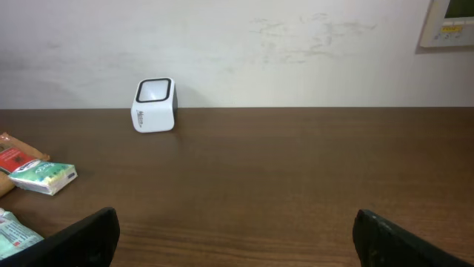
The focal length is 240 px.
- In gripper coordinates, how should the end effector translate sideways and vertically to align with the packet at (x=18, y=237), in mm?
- Move 246 millimeters to the left and 149 millimeters down.
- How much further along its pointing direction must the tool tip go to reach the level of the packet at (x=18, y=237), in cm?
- 12.3 centimeters along the approach axis.
